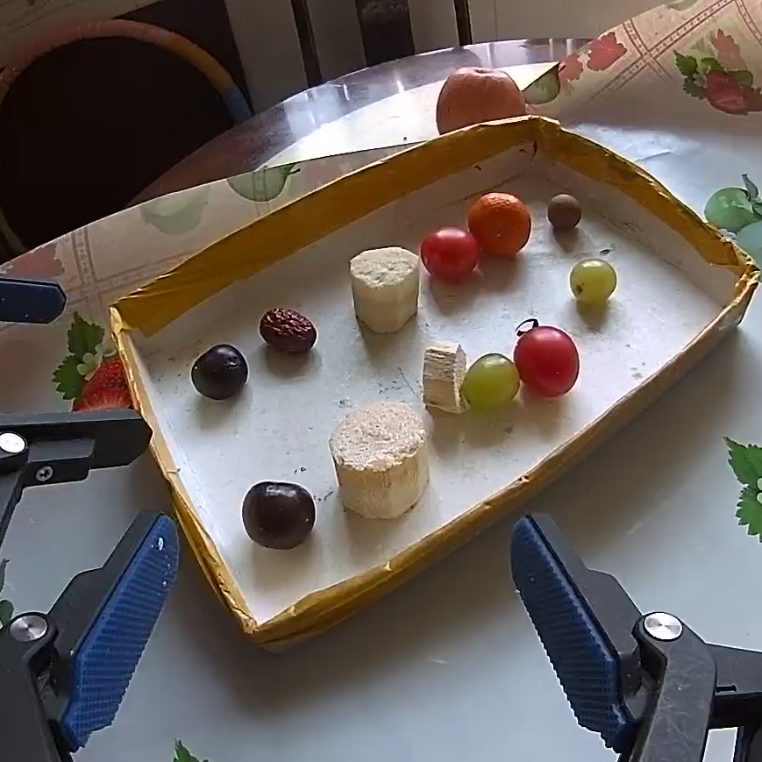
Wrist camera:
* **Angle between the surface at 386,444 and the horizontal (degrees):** 8°
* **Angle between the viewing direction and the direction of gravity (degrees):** 38°
